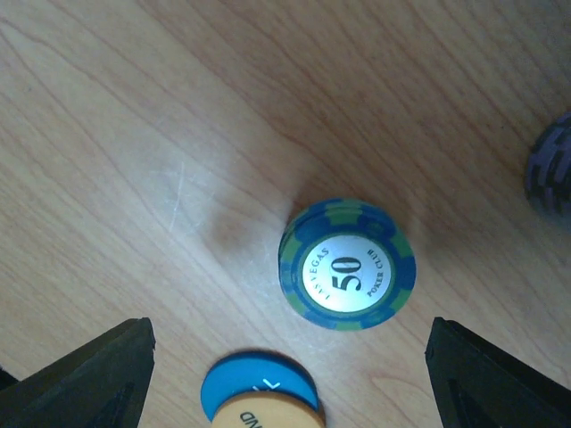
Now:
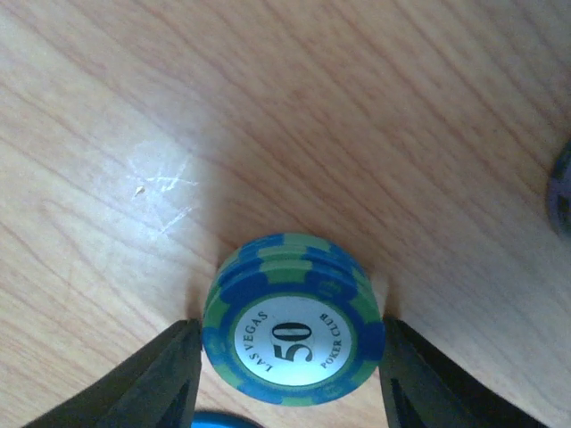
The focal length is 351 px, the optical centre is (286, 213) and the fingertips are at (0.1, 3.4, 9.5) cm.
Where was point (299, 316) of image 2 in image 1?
[352, 252]
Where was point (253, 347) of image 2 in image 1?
[317, 278]
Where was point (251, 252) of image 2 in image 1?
[317, 206]
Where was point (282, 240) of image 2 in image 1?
[341, 200]
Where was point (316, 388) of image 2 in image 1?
[362, 314]
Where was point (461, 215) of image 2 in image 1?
[476, 191]
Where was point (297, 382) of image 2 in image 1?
[348, 309]
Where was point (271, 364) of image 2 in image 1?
[329, 293]
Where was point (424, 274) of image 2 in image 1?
[445, 236]
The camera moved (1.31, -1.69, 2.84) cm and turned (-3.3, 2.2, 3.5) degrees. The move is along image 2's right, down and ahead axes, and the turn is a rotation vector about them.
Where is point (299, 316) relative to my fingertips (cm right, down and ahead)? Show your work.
Same point in image 1: (352, 252)
Lens distortion: small
Corrected for the turn = (352, 252) rotated by (3.3, -2.2, -3.5) degrees = (340, 228)
Disparity in y = 228 - 316 = -88 px
Pixels from centre = 228 - 213 = 15 px
Depth = (focal length * move down - pixels from centre * move ahead) / disparity = (351 * (-1.69) - 15 * 2.84) / (-88) = (-593.19 - 42.6) / (-88) = -635.79 / (-88) = 7.2 cm
Right of the camera = (x - centre x) * depth / focal length = (299 - 286) * 7.2 / 351 = 0.3 cm
Down from the camera = (y - centre y) * depth / focal length = (316 - 213) * 7.2 / 351 = 2.1 cm
From the fingertips = (right, down, depth) - fingertips = (0.3, 2.1, 7.2) - (0.1, 3.4, 9.5) = (0.2, -1.3, -2.3) cm
Is that point where the fingertips would close? no
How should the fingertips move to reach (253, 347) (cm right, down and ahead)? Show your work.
Same point in image 1: (317, 278)
Lens distortion: small
Corrected for the turn = (317, 278) rotated by (3.3, -2.2, -3.5) degrees = (306, 256)
Disparity in y = 256 - 347 = -91 px
Pixels from centre = 256 - 213 = 43 px
Depth = (focal length * move down - pixels from centre * move ahead) / disparity = (351 * (-1.69) - 43 * 2.84) / (-91) = (-593.19 - 122.12) / (-91) = -715.31 / (-91) = 7.9 cm
Right of the camera = (x - centre x) * depth / focal length = (253 - 286) * 7.9 / 351 = -0.7 cm
Down from the camera = (y - centre y) * depth / focal length = (347 - 213) * 7.9 / 351 = 3.0 cm
From the fingertips = (right, down, depth) - fingertips = (-0.7, 3.0, 7.9) - (0.1, 3.4, 9.5) = (-0.8, -0.4, -1.6) cm
Is that point where the fingertips would close? maybe
